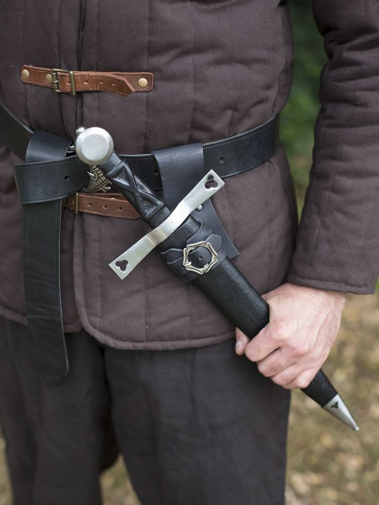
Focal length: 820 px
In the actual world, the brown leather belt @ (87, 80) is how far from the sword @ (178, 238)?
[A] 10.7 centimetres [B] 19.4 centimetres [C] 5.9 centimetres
B
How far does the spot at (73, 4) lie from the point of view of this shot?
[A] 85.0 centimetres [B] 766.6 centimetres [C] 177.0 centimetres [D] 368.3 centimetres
A
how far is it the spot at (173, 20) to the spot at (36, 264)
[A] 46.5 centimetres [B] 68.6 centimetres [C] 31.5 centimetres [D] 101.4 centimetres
C
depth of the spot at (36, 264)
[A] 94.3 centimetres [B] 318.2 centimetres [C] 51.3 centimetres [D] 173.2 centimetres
A
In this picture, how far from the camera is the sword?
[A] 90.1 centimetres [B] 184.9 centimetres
A
